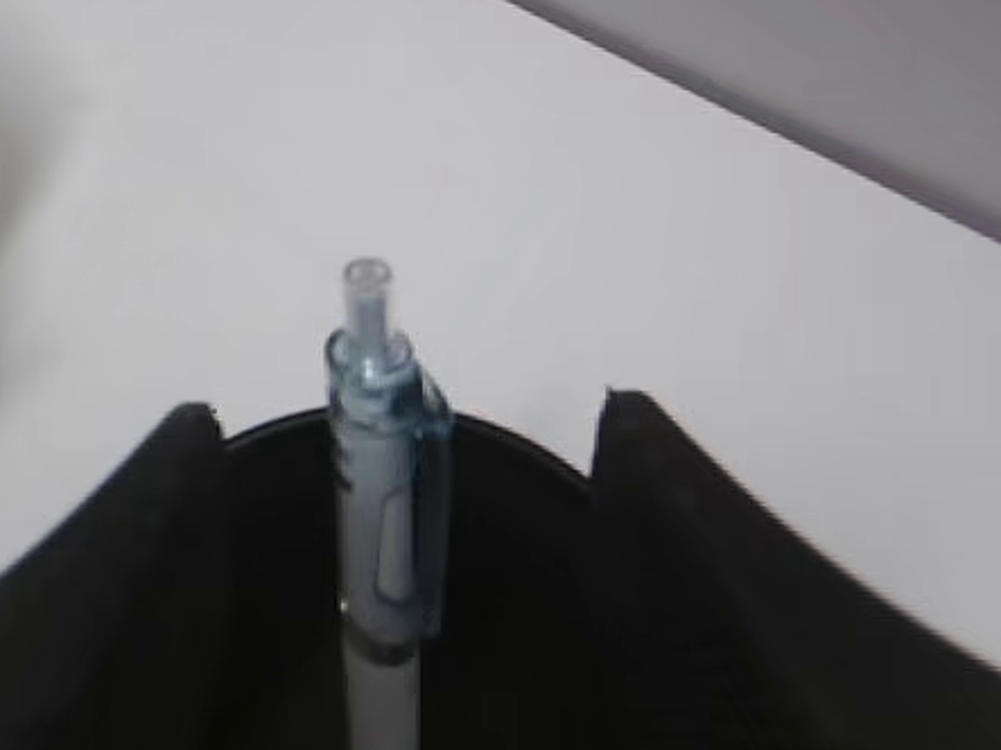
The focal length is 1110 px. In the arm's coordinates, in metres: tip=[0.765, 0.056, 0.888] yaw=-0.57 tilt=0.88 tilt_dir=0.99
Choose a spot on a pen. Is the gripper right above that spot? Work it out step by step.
Pen: at (380, 592)
Where the gripper would land: (414, 521)
Error right in the picture ≈ -0.004 m
Error up in the picture ≈ -0.007 m
Picture right, in the arm's axes = (cos(yaw), sin(yaw)) = (cos(-0.57), sin(-0.57)) = (0.842, -0.540)
Picture up, in the arm's axes = (-sin(yaw), cos(yaw)) = (0.540, 0.842)
Move = error right × picture right + error up × picture up = -0.004 × (0.842, -0.540) + (-0.007) × (0.540, 0.842) = (-0.007, -0.004) m
Target = tip + move = (0.765, 0.056) + (-0.007, -0.004) = (0.758, 0.052) m
Distance to move = √((-0.007)² + (-0.004)²) = 0.008 m
Lined up (within 0.02 m)? 0.008 < 0.02, so yes
